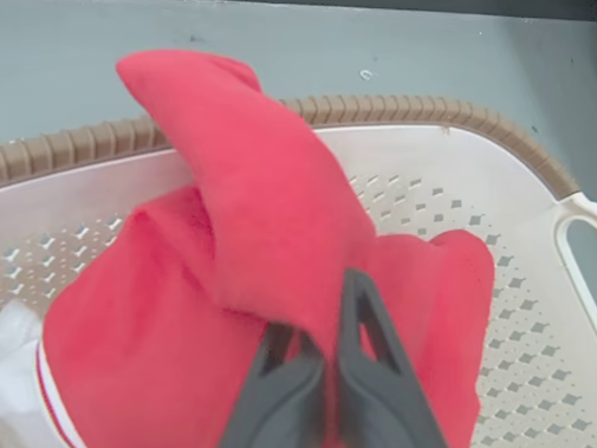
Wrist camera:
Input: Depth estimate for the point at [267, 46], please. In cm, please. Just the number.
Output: 39.3
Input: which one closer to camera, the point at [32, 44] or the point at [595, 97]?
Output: point at [32, 44]
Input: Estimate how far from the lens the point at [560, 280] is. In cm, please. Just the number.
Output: 25.1
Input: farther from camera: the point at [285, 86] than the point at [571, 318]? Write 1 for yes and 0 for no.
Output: 1
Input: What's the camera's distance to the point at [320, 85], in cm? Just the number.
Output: 40.1
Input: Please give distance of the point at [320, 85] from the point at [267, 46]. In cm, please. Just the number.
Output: 4.5
